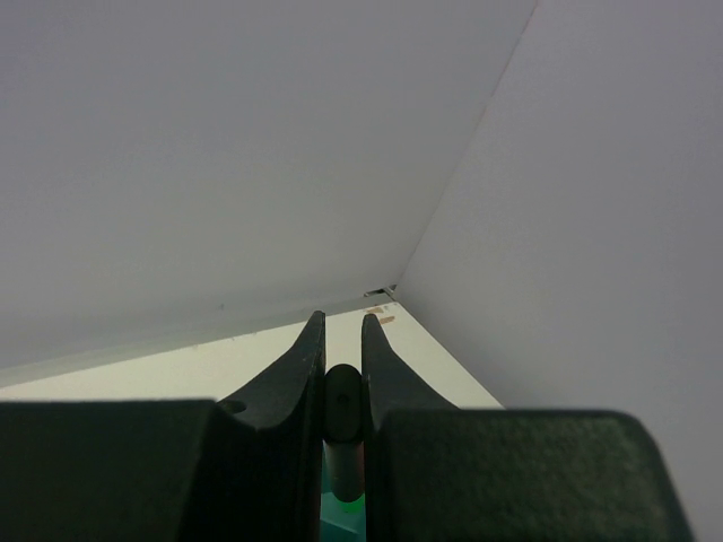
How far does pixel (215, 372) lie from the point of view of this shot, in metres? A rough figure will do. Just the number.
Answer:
0.38
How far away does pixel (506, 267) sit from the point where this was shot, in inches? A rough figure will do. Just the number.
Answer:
20
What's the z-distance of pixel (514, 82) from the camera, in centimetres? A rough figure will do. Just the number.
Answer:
49
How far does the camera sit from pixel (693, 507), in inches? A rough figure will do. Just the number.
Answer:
16
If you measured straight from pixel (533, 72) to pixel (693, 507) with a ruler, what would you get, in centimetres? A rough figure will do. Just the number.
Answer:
45
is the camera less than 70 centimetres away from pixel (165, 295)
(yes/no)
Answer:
Yes.
